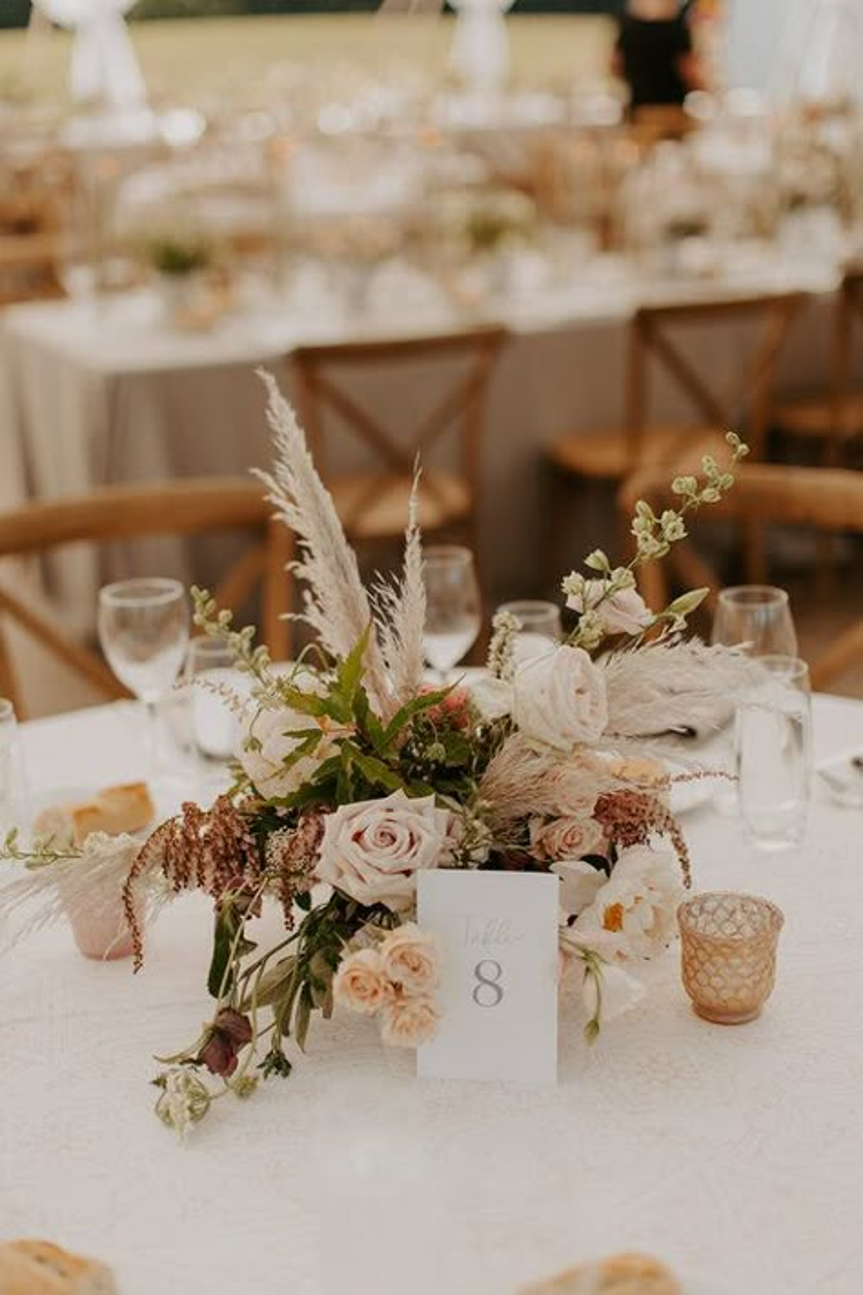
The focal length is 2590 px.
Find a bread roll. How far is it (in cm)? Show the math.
Position in the image: (99, 815)
Endpoints: (37, 829), (152, 802)
Size in the image = sqrt((152 - 37)^2 + (829 - 802)^2) = 118 px
Actual size ≈ 9.9 cm
Distance = focal length * actual size / size in the image = 2590 * 9.9 / 118 = 217.3 cm
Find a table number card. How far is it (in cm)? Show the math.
Position in the image: (492, 975)
Endpoints: (488, 873), (497, 1079)
Size in the image = sqrt((497 - 488)^2 + (1079 - 873)^2) = 206 px
Actual size ≈ 14.1 cm
Distance = focal length * actual size / size in the image = 2590 * 14.1 / 206 = 177.3 cm
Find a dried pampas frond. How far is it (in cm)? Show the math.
Position in the image: (319, 545)
Endpoints: (261, 370), (381, 709)
Size in the image = sqrt((381 - 261)^2 + (709 - 370)^2) = 360 px
Actual size ≈ 25.1 cm
Distance = focal length * actual size / size in the image = 2590 * 25.1 / 360 = 180.6 cm
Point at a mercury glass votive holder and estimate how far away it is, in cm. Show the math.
Position in the image: (729, 953)
Endpoints: (729, 891), (729, 1024)
Size in the image = 1024 - 891 = 133 px
Actual size ≈ 9.4 cm
Distance = focal length * actual size / size in the image = 2590 * 9.4 / 133 = 183.1 cm
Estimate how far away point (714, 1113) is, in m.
1.762
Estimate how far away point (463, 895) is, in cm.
175.0
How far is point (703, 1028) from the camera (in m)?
1.853
